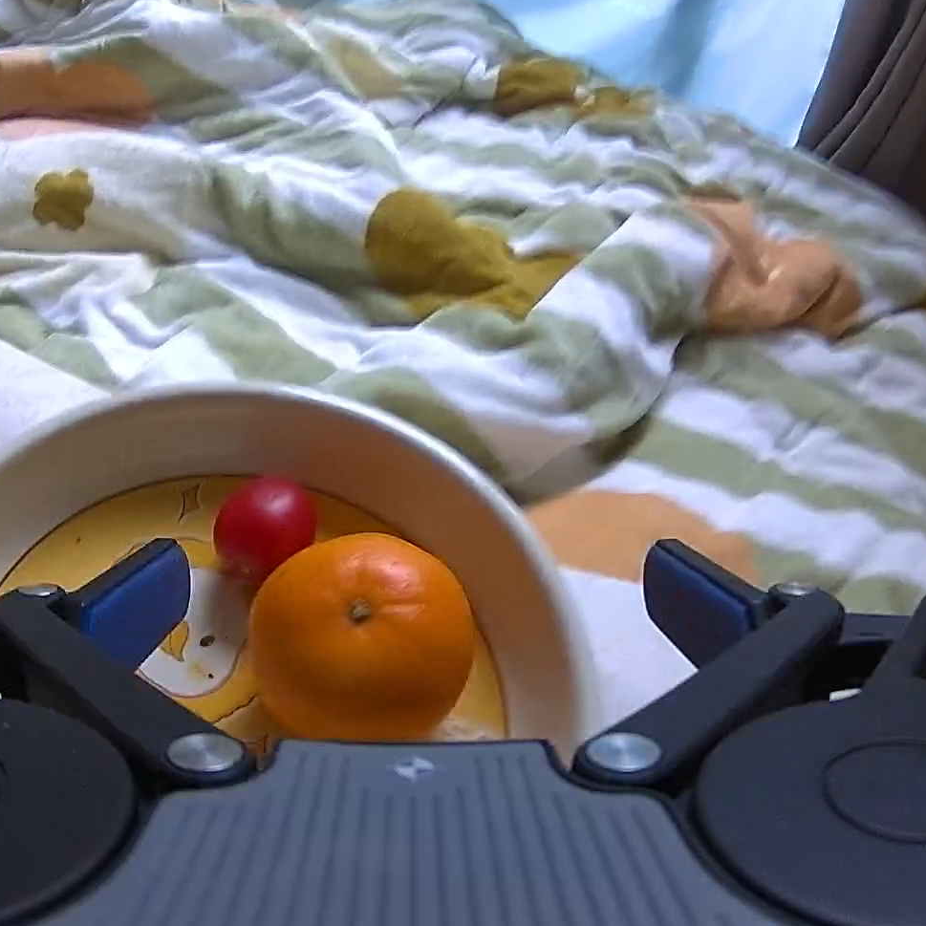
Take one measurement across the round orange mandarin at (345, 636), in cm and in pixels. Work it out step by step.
Actual size ~ 5.9 cm
Edges: (247, 636), (482, 636)
Size in the image = 482 - 247 = 235 px
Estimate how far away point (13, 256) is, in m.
0.573
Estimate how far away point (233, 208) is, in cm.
61.2
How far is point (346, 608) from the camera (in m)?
0.161
